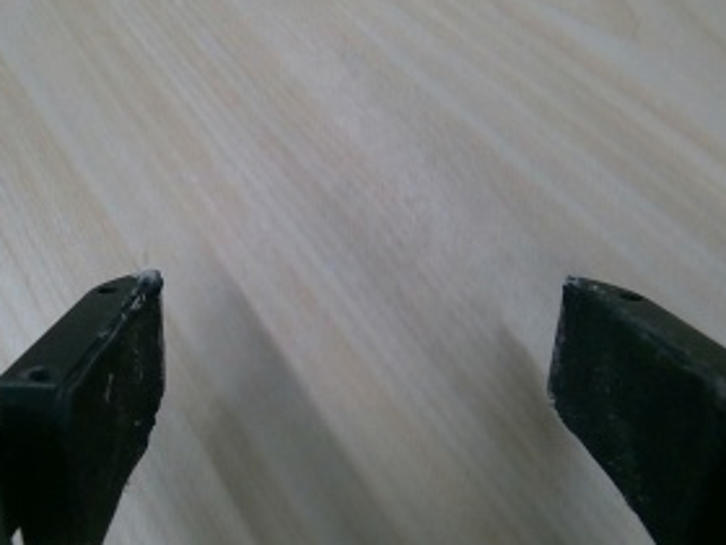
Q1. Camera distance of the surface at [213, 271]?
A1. 0.13 m

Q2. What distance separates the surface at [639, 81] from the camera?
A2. 0.14 m

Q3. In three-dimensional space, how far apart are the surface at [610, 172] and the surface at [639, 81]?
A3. 0.03 m

